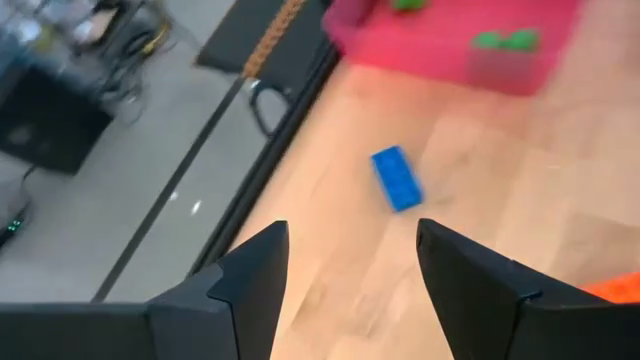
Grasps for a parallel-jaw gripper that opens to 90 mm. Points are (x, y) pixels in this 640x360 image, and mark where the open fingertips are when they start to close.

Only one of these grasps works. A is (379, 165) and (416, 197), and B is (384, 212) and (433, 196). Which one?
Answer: B

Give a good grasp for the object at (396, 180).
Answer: [[373, 191], [421, 170]]

